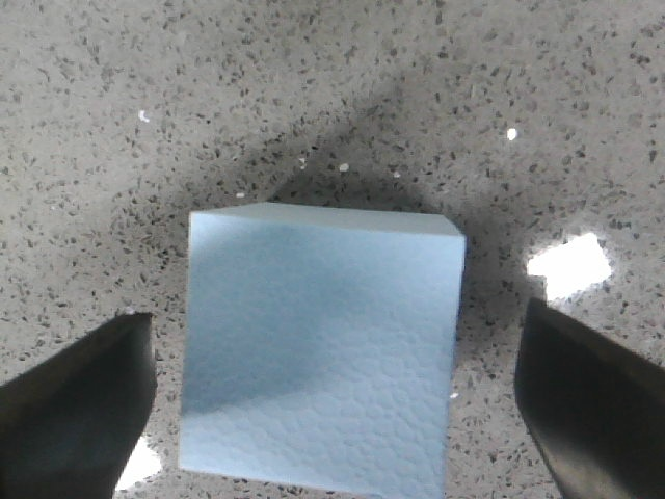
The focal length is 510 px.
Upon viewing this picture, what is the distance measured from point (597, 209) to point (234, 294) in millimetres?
114

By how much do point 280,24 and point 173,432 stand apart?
5.76 inches

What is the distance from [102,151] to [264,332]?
0.105 meters

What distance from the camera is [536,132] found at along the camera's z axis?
0.158m

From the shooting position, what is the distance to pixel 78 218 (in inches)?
7.13

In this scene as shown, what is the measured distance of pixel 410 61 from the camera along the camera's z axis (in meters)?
0.162

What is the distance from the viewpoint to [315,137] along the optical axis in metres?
0.167

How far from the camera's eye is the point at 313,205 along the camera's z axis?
0.555 feet

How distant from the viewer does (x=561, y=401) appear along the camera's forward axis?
8.5 centimetres

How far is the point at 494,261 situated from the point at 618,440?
0.307 feet

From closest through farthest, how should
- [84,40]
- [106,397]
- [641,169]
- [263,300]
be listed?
[106,397], [263,300], [641,169], [84,40]

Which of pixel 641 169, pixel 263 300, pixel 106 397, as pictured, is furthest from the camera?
pixel 641 169

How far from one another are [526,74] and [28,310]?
0.620 ft

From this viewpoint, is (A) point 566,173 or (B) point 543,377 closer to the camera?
(B) point 543,377

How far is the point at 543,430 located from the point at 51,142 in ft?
0.576

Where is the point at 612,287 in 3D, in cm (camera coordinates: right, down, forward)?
(8.6, 1.9, 15.9)

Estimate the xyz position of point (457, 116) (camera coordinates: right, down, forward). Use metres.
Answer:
(0.039, -0.034, 0.161)

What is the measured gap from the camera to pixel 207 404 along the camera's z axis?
115mm

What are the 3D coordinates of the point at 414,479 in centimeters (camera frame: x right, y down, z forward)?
(1.7, 5.4, 11.0)

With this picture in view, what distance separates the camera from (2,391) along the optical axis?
2.69 inches

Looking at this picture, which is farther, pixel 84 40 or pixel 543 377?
pixel 84 40

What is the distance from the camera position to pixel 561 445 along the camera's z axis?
8.5 centimetres

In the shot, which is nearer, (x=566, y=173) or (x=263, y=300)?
(x=263, y=300)
